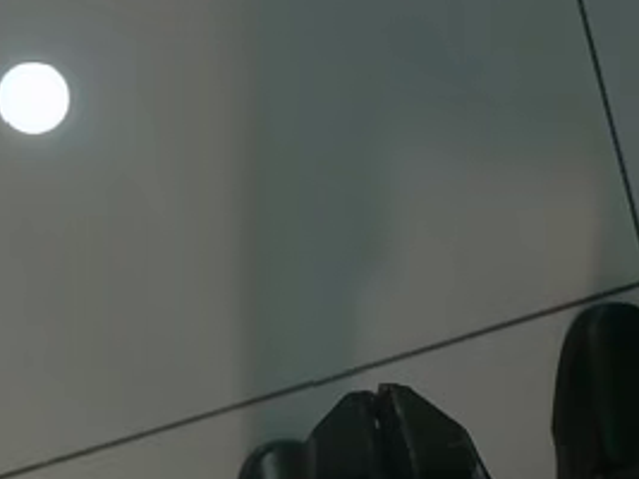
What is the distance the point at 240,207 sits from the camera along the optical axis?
25.20 inches

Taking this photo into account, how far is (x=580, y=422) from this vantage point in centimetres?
62.2

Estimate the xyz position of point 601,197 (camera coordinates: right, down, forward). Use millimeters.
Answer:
(193, -27, 660)

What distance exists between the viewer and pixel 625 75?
2.178 feet

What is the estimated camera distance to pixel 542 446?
0.64 metres

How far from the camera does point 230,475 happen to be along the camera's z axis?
632mm

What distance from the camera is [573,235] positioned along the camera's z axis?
25.95 inches

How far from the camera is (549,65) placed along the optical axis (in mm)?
658

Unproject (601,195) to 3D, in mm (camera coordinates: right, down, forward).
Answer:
(193, -29, 661)

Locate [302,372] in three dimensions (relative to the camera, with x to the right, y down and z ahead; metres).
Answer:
(-0.011, 0.090, 0.642)

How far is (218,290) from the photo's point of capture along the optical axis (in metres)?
0.64

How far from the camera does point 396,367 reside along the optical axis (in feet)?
2.11
